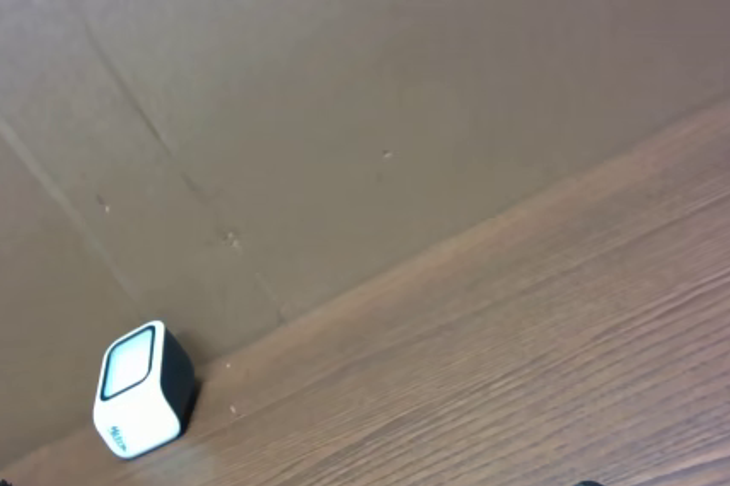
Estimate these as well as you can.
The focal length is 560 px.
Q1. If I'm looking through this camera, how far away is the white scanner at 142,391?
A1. Relative to the camera, the white scanner at 142,391 sits at a depth of 56.0 cm.

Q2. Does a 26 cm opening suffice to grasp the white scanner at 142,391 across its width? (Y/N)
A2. Y.

